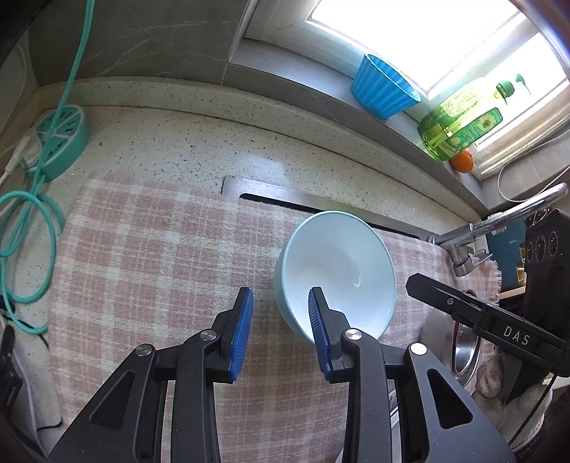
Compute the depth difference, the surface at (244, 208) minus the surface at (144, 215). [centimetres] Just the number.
4.3

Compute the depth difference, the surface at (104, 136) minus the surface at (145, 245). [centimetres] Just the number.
3.5

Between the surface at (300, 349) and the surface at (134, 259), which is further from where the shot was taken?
surface at (300, 349)

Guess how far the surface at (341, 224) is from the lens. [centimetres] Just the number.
17.6

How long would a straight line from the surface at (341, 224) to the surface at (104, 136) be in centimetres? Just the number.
30.5

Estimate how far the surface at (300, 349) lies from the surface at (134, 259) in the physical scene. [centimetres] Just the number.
16.6

